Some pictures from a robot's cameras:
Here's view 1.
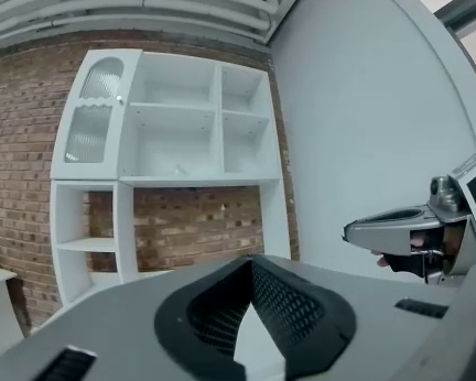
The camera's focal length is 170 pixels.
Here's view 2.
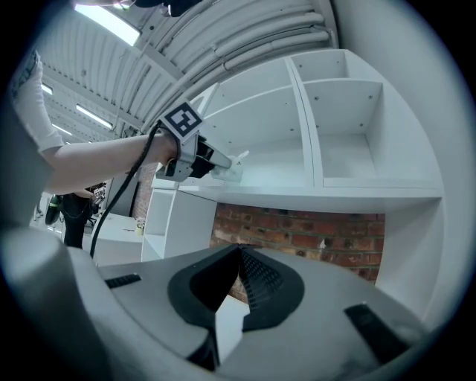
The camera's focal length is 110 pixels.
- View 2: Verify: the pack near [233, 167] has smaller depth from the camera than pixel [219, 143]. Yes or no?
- yes
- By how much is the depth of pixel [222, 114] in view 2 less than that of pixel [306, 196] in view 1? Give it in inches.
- 26.5 in
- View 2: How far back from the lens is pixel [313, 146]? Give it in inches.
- ~7.0 in
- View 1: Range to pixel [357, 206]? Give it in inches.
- ~28.9 in
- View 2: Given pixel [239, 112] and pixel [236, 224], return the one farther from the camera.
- pixel [236, 224]
